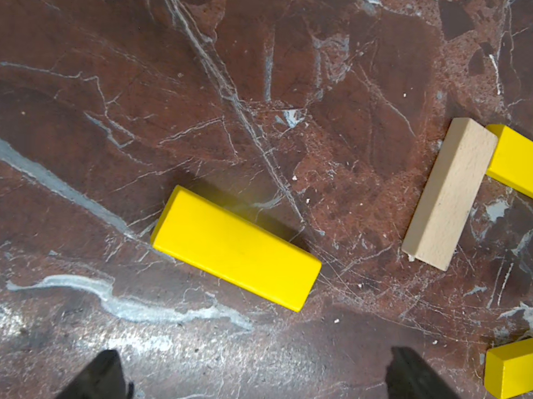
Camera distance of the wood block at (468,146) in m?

That's 0.23 m.

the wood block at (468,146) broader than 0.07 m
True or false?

False

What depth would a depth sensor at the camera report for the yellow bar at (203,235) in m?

Maybe 0.18 m.

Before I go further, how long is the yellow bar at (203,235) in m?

Around 0.09 m, longest side.

